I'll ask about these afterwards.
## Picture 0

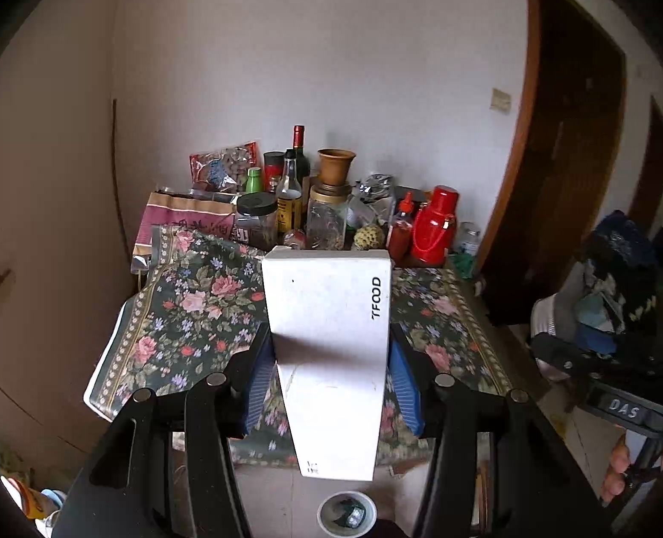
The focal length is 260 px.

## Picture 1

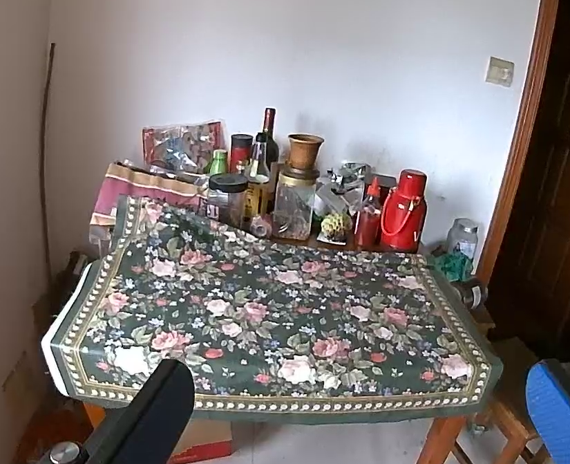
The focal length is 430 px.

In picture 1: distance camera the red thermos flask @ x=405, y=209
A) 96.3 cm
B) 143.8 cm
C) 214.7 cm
A

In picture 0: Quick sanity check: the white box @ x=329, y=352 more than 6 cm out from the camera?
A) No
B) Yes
B

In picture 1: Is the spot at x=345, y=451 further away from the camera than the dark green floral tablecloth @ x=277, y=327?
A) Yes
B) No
A

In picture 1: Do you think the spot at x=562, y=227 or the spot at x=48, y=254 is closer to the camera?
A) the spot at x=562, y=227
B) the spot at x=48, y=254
B

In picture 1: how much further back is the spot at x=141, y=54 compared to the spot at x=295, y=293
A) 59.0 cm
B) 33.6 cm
B

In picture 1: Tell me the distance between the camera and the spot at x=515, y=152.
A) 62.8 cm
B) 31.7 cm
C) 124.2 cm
C

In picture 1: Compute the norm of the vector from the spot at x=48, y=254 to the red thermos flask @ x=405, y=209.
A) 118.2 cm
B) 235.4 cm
A

